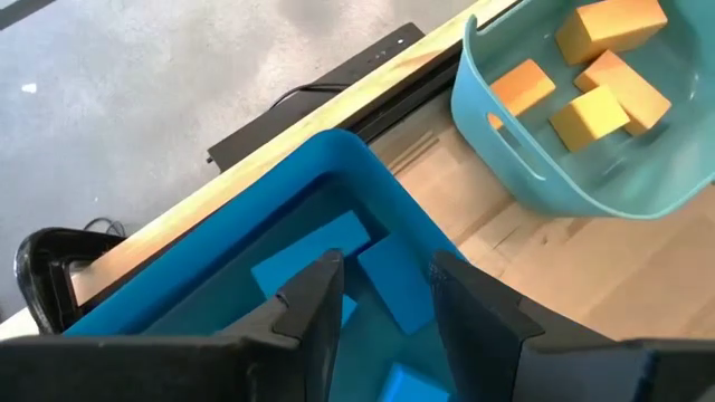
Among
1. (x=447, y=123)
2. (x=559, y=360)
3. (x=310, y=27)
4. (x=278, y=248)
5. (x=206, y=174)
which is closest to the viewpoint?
(x=559, y=360)

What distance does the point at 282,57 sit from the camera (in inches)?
47.30

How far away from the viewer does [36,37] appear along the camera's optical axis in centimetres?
117.7

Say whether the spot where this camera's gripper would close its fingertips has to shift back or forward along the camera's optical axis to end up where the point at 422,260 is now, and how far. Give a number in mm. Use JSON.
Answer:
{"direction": "forward", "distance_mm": 123}

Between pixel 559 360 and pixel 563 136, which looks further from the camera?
pixel 563 136

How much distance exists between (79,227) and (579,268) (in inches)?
50.16

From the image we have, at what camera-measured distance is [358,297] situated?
0.240 m

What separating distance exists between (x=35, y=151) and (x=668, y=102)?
4.862 feet

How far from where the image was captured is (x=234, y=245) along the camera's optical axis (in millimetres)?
233

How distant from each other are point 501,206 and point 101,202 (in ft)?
3.945

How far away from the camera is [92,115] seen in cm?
113.0

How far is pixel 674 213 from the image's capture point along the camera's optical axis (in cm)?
25.9

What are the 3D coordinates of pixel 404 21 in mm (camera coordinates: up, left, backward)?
(632, -155, -1245)

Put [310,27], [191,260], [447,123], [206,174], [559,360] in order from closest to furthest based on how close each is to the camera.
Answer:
[559,360]
[191,260]
[447,123]
[206,174]
[310,27]

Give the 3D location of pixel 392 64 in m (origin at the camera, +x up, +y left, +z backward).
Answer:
(0.108, -0.025, -0.278)

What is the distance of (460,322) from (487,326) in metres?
0.013

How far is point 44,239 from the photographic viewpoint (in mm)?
216

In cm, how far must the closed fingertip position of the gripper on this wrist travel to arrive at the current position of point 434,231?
8.5

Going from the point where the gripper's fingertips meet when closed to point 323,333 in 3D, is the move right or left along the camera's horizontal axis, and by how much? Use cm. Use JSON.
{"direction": "left", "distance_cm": 1.7}

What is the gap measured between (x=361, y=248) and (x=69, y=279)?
18.0 centimetres

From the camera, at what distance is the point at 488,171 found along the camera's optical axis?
0.262m

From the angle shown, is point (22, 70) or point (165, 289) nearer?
point (165, 289)

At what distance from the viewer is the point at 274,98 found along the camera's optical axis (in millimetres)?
1170

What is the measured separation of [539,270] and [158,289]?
9.58 inches

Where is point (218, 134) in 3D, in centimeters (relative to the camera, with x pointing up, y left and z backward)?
(22.0, 44.6, -113.7)

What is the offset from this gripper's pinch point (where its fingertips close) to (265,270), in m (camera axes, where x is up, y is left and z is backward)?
(-0.023, 0.070, -0.120)
